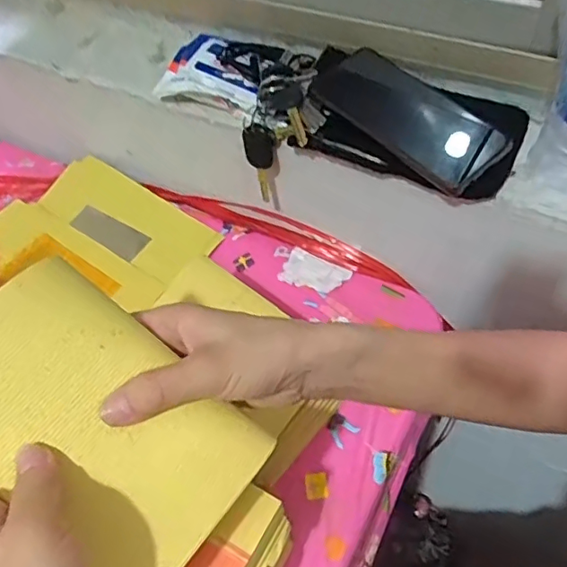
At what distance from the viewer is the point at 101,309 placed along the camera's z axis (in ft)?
0.994

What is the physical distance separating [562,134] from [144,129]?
42.1cm

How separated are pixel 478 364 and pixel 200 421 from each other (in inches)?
6.90

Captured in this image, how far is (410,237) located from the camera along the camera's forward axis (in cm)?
52.6

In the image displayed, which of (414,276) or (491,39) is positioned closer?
(491,39)

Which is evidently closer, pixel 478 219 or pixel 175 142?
pixel 478 219

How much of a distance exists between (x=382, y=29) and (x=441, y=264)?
223 mm

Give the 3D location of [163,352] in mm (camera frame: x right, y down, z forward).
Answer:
(-67, 38, 311)

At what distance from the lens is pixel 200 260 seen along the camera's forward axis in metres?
0.504

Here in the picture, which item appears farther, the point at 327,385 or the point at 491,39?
the point at 491,39

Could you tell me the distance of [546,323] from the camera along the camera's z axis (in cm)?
51.5

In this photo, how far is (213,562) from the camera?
30.9 cm

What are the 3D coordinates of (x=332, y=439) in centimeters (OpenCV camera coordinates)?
(4.2, 13.3, 47.5)

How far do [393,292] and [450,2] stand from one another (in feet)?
0.875

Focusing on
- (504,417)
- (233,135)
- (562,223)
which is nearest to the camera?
(504,417)

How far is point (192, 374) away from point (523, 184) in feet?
1.057

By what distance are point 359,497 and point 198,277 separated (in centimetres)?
22.9

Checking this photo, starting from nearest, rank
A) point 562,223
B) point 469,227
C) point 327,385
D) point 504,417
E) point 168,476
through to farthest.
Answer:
1. point 168,476
2. point 327,385
3. point 504,417
4. point 562,223
5. point 469,227

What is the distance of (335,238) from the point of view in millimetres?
577

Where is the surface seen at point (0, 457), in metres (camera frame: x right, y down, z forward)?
(-0.137, 0.084, 0.268)

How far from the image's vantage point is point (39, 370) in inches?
11.16

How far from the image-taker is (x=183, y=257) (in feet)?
1.999

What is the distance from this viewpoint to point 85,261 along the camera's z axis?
0.619 metres
